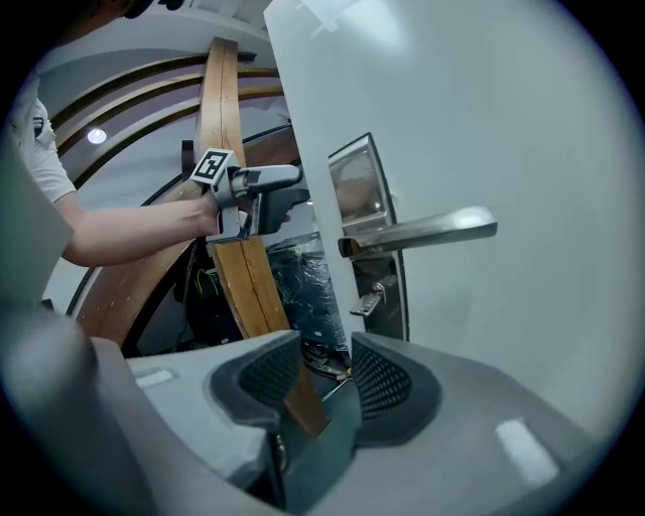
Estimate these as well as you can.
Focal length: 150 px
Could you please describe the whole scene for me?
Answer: A wrist or gripper camera looks past two dark, textured gripper fingers towards a pale door with a metal lever and plate. On the left, a person in a white short-sleeved top is holding a grey device with a black-and-white square marker on it. Wooden beams and curved strips can be seen behind them.
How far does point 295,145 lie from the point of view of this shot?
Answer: 0.816 meters
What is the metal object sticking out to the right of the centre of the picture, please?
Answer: A lever door handle.
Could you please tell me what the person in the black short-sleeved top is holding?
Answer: The person's top is actually white, and they are holding a grey device with a black-and-white marker.
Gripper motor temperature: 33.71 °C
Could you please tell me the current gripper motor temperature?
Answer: 33.71 °C
